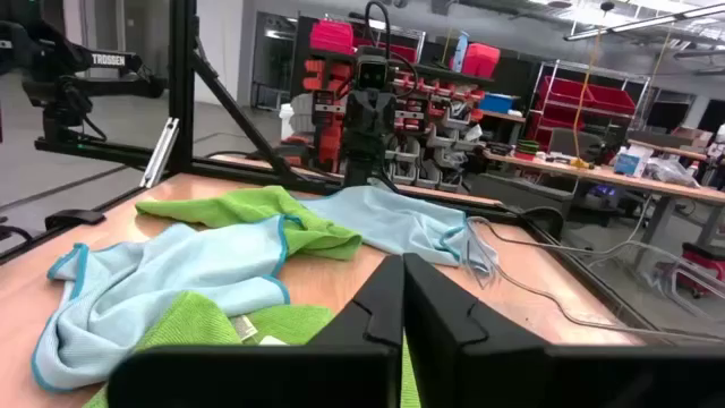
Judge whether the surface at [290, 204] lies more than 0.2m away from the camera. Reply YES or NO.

YES

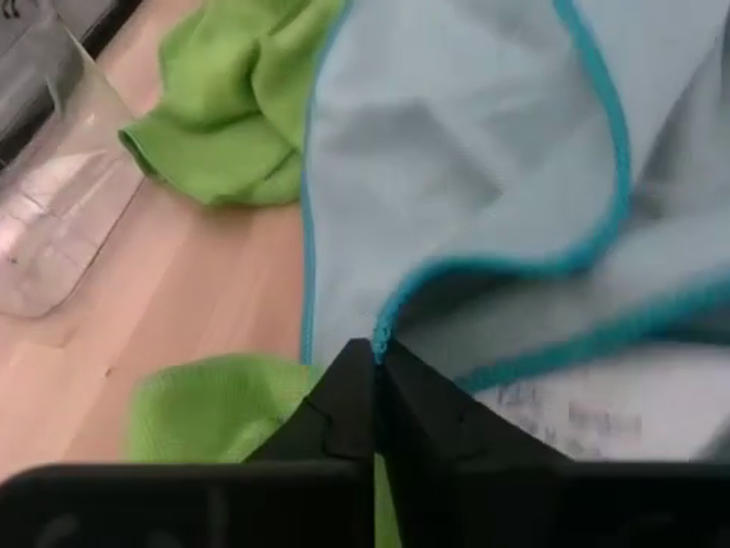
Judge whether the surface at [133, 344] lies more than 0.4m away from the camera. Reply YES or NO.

NO

